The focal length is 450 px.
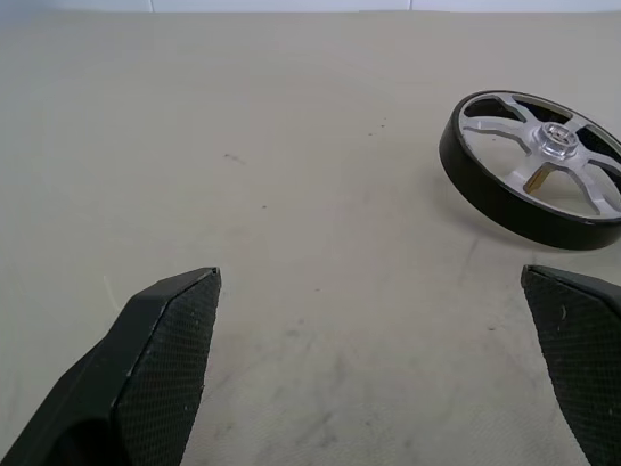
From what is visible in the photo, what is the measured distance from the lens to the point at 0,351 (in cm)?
14.0

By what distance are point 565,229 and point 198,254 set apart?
0.141m

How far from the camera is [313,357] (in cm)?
13.7

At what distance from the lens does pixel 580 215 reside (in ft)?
0.543

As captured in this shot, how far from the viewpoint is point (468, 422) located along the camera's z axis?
0.383 feet

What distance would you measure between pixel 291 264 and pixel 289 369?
0.048m

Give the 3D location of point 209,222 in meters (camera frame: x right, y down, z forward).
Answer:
(-0.044, -0.004, 0.196)

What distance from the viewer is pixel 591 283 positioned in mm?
82

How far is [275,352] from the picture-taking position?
0.457 ft

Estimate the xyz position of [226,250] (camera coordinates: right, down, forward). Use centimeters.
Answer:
(-3.4, 0.7, 18.0)

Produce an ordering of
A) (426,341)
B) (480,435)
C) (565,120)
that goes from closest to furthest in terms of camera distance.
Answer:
(480,435) → (426,341) → (565,120)

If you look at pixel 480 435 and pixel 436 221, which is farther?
pixel 436 221

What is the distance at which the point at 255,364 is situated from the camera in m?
0.136

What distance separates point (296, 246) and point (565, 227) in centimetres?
10.3

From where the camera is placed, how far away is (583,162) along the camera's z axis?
184 mm

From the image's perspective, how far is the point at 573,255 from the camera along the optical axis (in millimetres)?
174

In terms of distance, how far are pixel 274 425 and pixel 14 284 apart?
0.113 m

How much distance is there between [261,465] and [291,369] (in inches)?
1.17

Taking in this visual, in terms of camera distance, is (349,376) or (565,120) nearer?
(349,376)

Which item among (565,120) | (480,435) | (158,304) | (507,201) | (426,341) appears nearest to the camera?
(158,304)

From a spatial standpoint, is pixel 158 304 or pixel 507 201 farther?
pixel 507 201

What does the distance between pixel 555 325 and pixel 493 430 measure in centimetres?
4.2

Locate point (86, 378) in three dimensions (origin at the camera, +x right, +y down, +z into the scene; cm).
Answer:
(-3.1, 2.0, 6.1)
